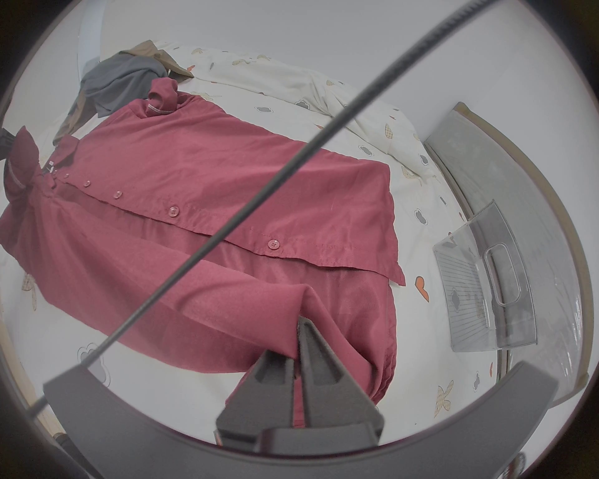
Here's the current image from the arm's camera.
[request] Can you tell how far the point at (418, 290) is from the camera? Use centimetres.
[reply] 19.9 cm
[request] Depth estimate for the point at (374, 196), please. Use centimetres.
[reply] 23.9 cm
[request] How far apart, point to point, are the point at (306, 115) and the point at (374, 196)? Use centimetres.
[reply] 31.8 cm
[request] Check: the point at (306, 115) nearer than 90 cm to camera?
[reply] yes
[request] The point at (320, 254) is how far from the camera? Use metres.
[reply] 0.164 m
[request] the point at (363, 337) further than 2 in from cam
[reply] yes
